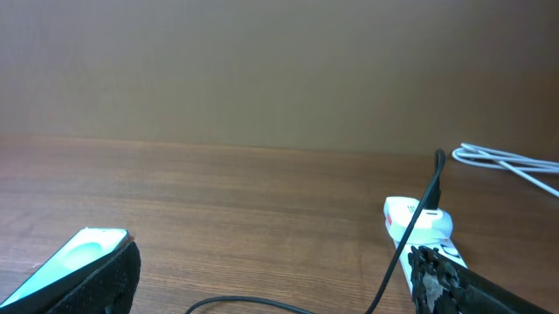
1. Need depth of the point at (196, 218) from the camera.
roughly 41.2 centimetres
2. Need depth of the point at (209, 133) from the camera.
roughly 65.0 centimetres
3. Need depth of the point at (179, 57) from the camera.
roughly 58.3 centimetres
